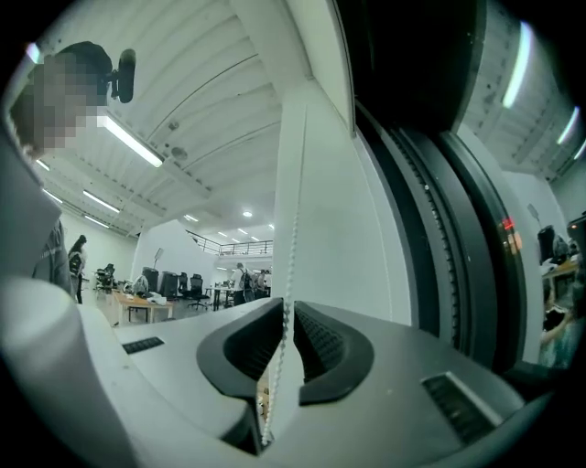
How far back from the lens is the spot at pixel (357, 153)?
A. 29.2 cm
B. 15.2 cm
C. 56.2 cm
A. 29.2 cm
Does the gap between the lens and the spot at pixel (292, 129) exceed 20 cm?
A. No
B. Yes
B. Yes
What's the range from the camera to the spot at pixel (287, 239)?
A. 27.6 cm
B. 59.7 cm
A. 27.6 cm
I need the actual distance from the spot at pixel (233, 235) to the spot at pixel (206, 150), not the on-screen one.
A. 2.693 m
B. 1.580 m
A. 2.693 m
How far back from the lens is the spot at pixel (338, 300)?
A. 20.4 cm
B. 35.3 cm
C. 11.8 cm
A. 20.4 cm
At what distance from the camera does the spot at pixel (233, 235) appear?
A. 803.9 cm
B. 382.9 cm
B. 382.9 cm
